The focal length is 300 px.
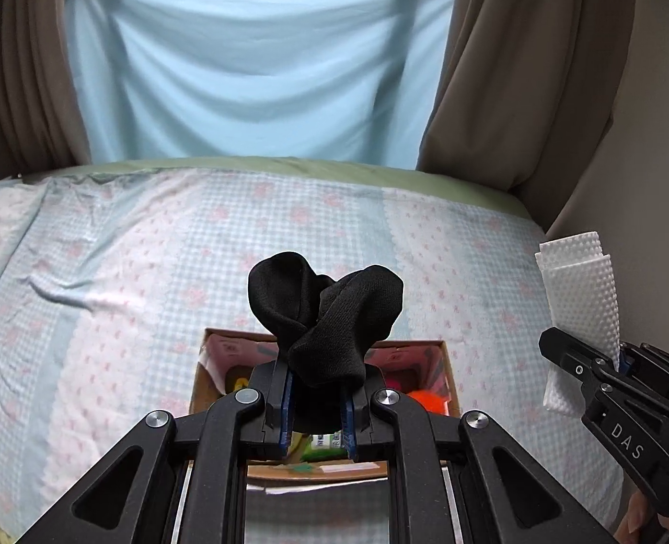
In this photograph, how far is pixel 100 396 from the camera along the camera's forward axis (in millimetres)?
345

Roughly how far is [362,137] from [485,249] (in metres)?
0.541

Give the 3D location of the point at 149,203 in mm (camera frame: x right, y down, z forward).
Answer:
(-480, -179, 650)

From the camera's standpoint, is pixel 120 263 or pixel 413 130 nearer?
pixel 120 263

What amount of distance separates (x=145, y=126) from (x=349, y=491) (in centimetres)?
115.2

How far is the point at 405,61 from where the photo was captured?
721 mm

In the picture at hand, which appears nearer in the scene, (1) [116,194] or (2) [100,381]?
(2) [100,381]

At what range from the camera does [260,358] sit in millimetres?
370

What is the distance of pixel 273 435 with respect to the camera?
6.9cm

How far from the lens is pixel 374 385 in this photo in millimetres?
87

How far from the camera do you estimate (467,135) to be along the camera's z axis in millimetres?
702

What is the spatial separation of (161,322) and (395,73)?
915mm

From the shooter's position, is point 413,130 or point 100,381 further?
point 413,130

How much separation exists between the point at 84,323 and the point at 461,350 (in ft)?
2.406

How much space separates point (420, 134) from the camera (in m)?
0.865

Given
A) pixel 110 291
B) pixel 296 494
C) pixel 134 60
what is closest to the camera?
pixel 296 494

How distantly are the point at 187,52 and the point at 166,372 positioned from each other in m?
0.879

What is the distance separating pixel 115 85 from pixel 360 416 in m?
1.142

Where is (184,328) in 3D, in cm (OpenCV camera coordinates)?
(-25.9, 10.0, 46.2)

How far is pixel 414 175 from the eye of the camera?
0.845m

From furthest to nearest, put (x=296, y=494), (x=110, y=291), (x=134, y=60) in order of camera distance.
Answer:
1. (x=134, y=60)
2. (x=110, y=291)
3. (x=296, y=494)

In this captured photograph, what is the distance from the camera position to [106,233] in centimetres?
56.8

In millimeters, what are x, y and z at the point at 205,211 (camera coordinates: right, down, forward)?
(-309, -146, 658)
